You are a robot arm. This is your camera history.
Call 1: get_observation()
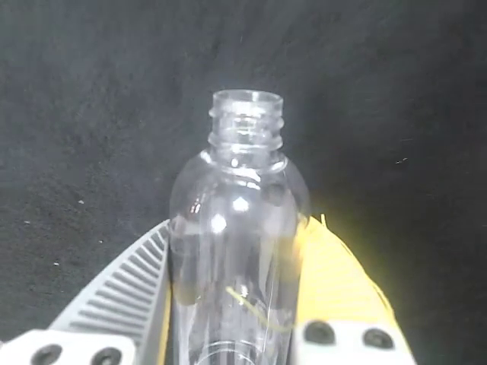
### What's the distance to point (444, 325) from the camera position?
7.2 inches

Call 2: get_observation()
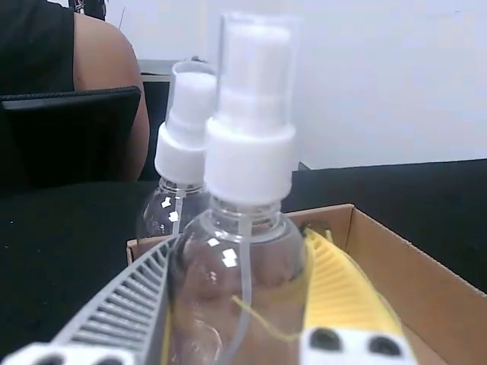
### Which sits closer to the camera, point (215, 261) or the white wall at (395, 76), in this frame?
Point (215, 261)

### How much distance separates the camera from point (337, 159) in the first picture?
6.6 inches

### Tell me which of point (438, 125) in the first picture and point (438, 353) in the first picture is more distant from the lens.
Point (438, 353) in the first picture

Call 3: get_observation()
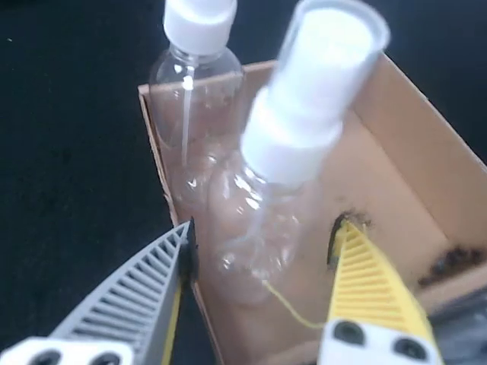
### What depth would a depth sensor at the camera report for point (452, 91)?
11.6 inches

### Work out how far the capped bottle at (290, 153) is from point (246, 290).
4.6 inches

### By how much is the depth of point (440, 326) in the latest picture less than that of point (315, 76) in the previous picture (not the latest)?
40.4 inches

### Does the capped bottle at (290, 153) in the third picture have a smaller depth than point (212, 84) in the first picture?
Yes

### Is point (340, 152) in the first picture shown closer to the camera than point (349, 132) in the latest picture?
Yes

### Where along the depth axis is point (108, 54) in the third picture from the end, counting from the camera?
6.5 inches

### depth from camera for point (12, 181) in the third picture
8.9 inches

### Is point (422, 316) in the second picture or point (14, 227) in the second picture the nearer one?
Point (422, 316) in the second picture

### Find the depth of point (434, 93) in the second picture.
29.6 inches

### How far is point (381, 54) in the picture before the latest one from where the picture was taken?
35.1 inches

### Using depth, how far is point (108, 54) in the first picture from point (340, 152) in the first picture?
4.7 inches

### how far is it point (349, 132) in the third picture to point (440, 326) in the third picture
5.6 inches

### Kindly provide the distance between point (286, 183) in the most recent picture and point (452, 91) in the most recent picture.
10.4 inches

